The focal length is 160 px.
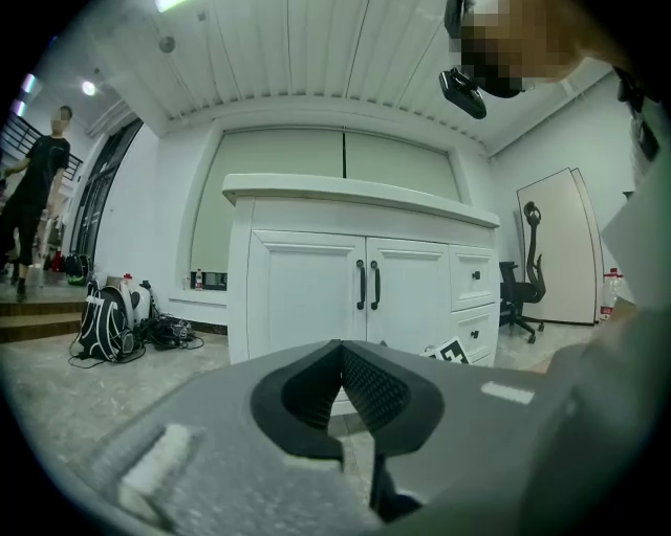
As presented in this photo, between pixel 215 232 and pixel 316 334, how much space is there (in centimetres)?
172.4

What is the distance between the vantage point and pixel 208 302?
4.005 ft

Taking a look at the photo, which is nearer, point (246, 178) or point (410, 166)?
point (246, 178)

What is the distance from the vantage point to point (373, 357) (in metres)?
0.08

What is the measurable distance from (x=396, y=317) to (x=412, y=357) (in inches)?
13.61

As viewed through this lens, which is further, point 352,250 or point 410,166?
point 410,166

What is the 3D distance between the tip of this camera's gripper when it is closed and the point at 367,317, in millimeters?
287

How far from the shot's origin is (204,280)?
54.02 inches

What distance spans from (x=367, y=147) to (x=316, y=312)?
87.07 inches

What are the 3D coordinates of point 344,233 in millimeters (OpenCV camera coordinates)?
(20, -77, 388)

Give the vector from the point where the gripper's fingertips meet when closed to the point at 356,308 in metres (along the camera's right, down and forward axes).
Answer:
(0.042, 0.053, 0.264)

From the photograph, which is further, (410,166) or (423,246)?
(410,166)

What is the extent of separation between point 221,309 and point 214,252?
0.61 meters

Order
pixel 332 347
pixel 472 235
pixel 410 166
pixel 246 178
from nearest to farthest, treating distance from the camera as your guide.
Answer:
pixel 332 347, pixel 246 178, pixel 472 235, pixel 410 166

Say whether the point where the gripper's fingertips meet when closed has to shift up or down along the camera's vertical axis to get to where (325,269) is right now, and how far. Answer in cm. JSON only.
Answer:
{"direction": "up", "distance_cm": 4.1}

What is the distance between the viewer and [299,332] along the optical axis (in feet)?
1.14

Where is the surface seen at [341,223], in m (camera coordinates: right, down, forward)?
(0.012, -0.104, 0.389)

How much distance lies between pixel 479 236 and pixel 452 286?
26.5 cm

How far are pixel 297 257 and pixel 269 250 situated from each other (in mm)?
66

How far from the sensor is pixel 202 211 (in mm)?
1430

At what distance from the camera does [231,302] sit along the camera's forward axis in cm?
31.8

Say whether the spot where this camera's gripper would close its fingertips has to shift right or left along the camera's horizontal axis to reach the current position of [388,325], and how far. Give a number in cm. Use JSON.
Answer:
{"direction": "right", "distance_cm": 12.8}

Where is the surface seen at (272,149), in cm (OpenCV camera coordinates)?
(-78.6, -141.4, 159.9)

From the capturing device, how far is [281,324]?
1.117 ft

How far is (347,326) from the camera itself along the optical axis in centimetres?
36.8

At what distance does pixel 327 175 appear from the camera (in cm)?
164.5

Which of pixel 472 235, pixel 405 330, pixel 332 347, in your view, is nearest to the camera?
pixel 332 347
